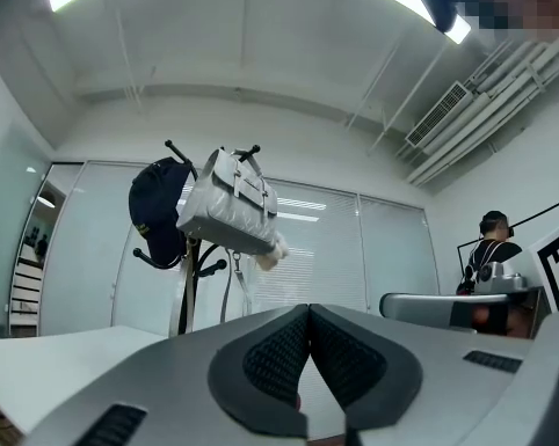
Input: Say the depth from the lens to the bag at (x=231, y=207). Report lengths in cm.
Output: About 34.1 cm from the camera.
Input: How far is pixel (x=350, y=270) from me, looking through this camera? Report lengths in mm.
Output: Its depth is about 1494 mm.
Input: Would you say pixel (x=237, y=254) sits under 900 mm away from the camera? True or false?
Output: true
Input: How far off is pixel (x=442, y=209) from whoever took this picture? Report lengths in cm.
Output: Looks like 183.3 cm.
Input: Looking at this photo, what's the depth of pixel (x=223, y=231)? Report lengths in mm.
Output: Pixel (x=223, y=231) sits about 337 mm away.
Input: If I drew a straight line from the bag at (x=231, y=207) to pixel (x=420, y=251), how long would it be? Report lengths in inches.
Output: Somewhere around 88.2 in.
